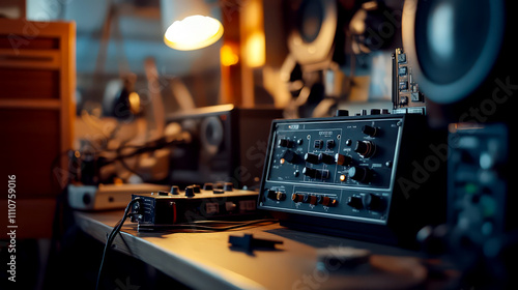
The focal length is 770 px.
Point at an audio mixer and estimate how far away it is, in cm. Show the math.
Position in the image: (355, 176)
Opposite edges: (264, 170), (444, 184)
Size in the image = sqrt((444 - 264)^2 + (184 - 170)^2) = 181 px
Physical size: about 33.5 cm
Depth = focal length * physical size / size in the image = 770 * 33.5 / 181 = 142.5 cm
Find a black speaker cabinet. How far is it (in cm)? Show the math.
Position in the image: (222, 145)
Opposite edges: (170, 165), (281, 116)
Size in the image = sqrt((281 - 170)^2 + (165 - 116)^2) = 121 px
Physical size: about 32.6 cm
Depth = focal length * physical size / size in the image = 770 * 32.6 / 121 = 207.5 cm
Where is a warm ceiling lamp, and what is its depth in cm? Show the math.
Position in the image: (193, 33)
Opposite edges: (164, 38), (222, 27)
Size in the image = sqrt((222 - 164)^2 + (38 - 27)^2) = 59 px
Physical size: about 16.9 cm
Depth = focal length * physical size / size in the image = 770 * 16.9 / 59 = 220.6 cm
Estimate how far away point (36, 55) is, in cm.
221.0
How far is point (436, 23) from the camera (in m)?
1.31
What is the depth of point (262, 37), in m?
2.37
